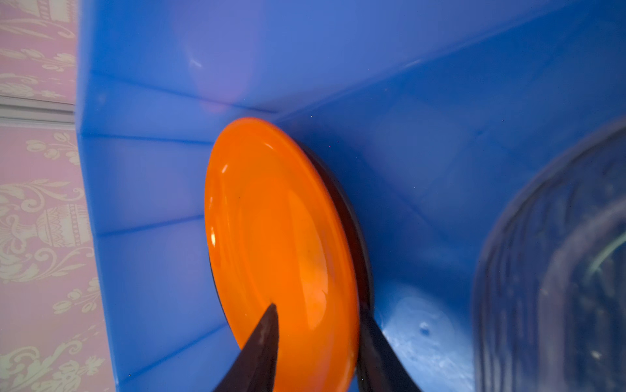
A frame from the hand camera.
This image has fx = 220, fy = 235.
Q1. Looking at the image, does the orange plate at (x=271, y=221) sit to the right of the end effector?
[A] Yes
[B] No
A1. [B]

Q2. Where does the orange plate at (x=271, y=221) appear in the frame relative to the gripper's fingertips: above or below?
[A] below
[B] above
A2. [B]

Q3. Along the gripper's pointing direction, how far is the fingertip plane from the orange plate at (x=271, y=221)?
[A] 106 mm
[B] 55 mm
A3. [B]

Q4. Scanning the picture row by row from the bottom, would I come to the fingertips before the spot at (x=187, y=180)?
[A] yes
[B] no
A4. [A]

